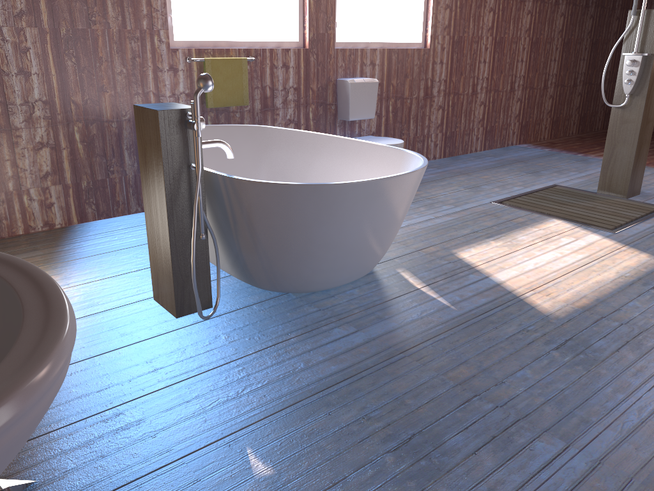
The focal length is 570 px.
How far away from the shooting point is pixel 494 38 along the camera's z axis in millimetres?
6360

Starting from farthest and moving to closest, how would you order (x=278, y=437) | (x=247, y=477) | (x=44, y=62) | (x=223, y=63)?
1. (x=223, y=63)
2. (x=44, y=62)
3. (x=278, y=437)
4. (x=247, y=477)

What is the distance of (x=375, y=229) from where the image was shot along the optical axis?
2.74 metres

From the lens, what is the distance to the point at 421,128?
600cm

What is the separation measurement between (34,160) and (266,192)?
6.89 ft

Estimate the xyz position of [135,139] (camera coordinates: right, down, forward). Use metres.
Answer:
(-1.39, -0.77, 4.10)

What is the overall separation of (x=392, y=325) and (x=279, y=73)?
9.38ft

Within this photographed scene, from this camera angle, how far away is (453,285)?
3.04 metres

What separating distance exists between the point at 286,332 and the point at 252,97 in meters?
2.65

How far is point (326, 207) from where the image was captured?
8.17 feet

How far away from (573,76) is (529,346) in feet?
20.9

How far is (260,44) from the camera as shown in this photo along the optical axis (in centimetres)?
460

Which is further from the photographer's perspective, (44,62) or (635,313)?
(44,62)

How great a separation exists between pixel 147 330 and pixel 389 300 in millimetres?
1171

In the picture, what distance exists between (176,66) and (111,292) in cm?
198

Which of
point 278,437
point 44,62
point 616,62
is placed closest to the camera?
point 278,437

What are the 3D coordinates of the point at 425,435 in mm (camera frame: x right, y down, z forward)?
(328, 629, 1883)

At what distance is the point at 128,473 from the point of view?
1.70 m

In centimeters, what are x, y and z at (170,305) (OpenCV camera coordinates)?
(-74, 29, 268)

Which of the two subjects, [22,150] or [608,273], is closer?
[608,273]

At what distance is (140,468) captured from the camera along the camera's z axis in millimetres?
1722

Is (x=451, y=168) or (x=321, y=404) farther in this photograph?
(x=451, y=168)

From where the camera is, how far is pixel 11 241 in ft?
11.9
